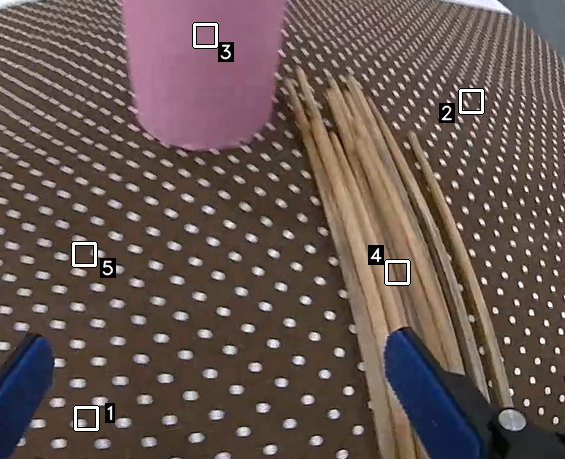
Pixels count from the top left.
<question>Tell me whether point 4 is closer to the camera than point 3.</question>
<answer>No.</answer>
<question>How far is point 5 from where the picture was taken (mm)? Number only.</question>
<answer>180</answer>
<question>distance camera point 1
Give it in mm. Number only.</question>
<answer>139</answer>
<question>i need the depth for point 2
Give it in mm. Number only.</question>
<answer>309</answer>
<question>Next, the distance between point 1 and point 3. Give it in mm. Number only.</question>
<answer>183</answer>
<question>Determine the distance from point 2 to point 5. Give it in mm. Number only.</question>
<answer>315</answer>
